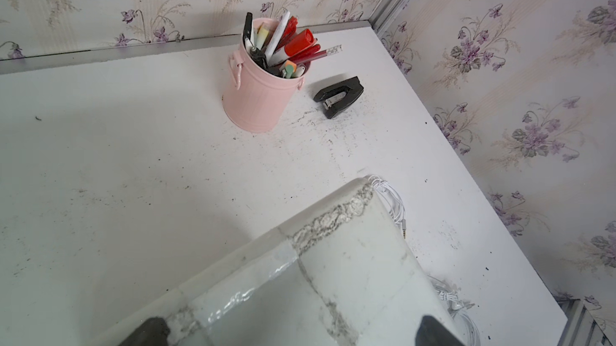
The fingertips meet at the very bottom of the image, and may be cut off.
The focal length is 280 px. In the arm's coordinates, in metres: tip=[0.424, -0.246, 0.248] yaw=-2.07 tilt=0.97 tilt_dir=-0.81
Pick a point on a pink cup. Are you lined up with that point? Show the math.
Pink cup: at (258, 95)
Spot straight below the gripper: (268, 327)
Gap right in the picture ≈ 0.037 m, ignoring height (the point only appears left of the landing spot because of the viewpoint)
Gap up in the picture ≈ 0.239 m
Picture right, in the arm's axes = (cos(yaw), sin(yaw)) = (cos(-2.07), sin(-2.07)) = (-0.479, -0.878)
Picture up, in the arm's axes = (-sin(yaw), cos(yaw)) = (0.878, -0.479)
Move = gap right × picture right + gap up × picture up = 0.037 × (-0.479, -0.878) + 0.239 × (0.878, -0.479) = (0.192, -0.147) m
Target = tip + move = (0.424, -0.246) + (0.192, -0.147) = (0.616, -0.393) m
Length of the move = √(0.192² + (-0.147)²) = 0.242 m
Lined up (within 0.02 m)? 0.242 ≥ 0.02, so no
